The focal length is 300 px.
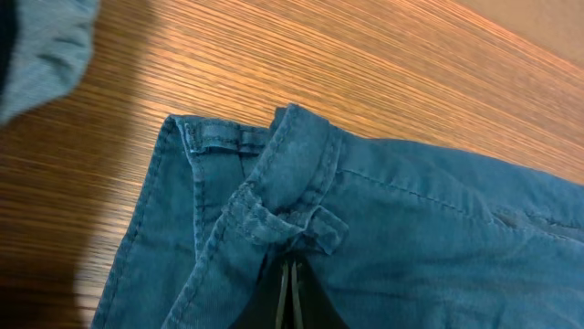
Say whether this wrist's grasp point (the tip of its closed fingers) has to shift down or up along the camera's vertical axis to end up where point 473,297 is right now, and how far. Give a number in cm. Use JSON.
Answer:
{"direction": "down", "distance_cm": 3.4}

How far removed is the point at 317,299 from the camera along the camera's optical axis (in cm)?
6.5

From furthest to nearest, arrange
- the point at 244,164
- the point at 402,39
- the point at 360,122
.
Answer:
the point at 402,39 > the point at 360,122 > the point at 244,164

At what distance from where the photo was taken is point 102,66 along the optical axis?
119mm

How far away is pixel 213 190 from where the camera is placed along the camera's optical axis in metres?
0.114

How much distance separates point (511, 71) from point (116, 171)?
0.270 m

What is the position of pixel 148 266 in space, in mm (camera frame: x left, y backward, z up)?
(49, -100, -34)

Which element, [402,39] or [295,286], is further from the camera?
[402,39]

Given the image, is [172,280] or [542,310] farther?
[542,310]

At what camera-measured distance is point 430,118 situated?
17.2 centimetres

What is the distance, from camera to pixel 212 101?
0.129m

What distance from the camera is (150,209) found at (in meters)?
0.106

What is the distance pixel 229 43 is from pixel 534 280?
0.210m

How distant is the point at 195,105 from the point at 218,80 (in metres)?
0.017

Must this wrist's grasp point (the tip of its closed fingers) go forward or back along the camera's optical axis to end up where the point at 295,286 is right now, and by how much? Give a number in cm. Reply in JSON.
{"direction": "back", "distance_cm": 2.3}

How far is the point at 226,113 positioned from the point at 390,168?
8.1 centimetres

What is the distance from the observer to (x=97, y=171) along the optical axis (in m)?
0.103

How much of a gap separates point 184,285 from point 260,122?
0.073 metres

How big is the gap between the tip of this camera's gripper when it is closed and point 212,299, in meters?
0.028

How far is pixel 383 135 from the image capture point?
0.508ft

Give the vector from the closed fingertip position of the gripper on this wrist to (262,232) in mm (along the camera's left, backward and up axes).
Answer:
(10, -8, 10)

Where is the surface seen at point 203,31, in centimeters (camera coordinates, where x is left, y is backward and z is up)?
(4.3, -14.3, 6.5)

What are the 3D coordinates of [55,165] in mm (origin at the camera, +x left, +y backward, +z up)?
(80, -99, 0)

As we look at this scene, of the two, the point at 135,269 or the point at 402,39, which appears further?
the point at 402,39

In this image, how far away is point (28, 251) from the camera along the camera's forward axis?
8.8 centimetres

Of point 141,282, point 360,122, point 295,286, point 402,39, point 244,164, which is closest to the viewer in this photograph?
point 295,286
